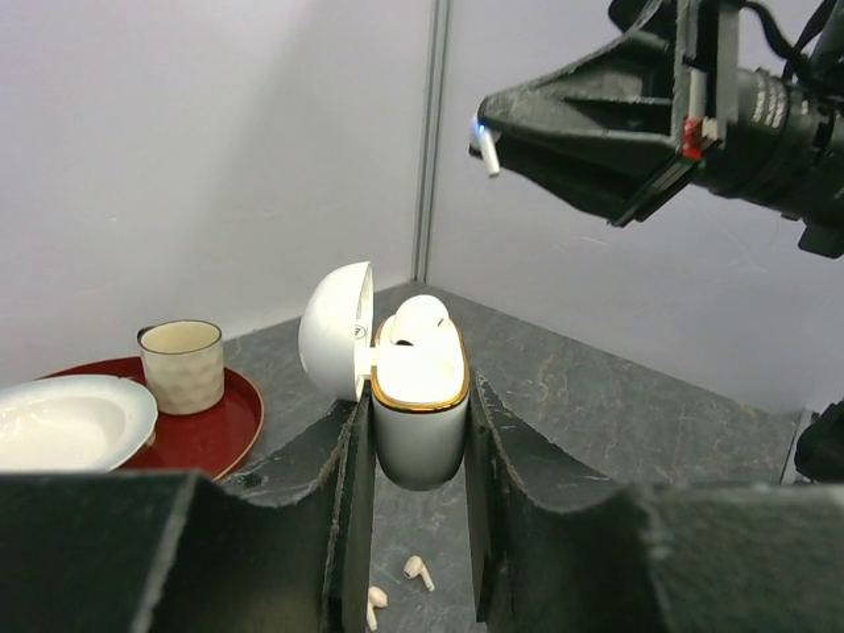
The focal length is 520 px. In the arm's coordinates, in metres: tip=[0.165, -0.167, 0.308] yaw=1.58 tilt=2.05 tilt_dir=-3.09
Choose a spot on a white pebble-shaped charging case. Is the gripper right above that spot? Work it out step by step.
White pebble-shaped charging case: at (420, 396)
Going straight down, the gripper lands at: (423, 383)
Error right in the picture ≈ -0.001 m
Error up in the picture ≈ -0.027 m
Picture right, in the arm's axes = (cos(yaw), sin(yaw)) = (cos(1.58), sin(1.58)) = (-0.009, 1.000)
Picture up, in the arm's axes = (-sin(yaw), cos(yaw)) = (-1.000, -0.009)
Move = error right · picture right + error up · picture up = -0.001 · (-0.009, 1.000) + (-0.027) · (-1.000, -0.009) = (0.027, -0.001) m
Target = tip + move = (0.165, -0.167) + (0.027, -0.001) = (0.192, -0.168) m
Distance to move = √(0.027² + (-0.001)²) = 0.027 m
Lined up (within 0.02 m)? 0.027 ≥ 0.02, so no
